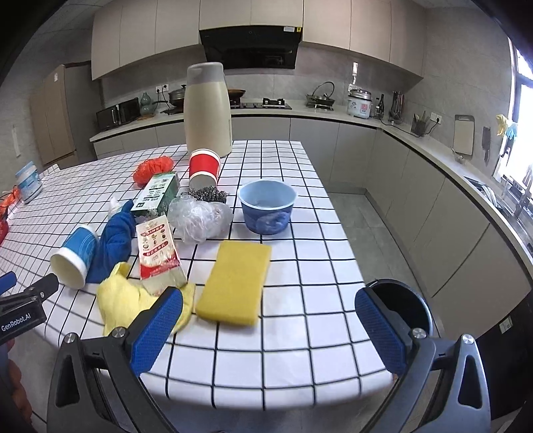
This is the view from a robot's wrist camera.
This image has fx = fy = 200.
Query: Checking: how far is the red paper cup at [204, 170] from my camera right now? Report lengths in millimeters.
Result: 346
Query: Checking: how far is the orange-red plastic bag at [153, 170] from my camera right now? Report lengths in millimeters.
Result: 390
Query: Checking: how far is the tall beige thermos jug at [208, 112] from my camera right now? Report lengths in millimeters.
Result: 422
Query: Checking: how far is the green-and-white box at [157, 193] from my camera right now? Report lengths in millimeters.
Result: 315
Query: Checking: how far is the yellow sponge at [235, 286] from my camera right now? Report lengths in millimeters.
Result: 203
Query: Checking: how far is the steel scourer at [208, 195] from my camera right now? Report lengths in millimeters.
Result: 311
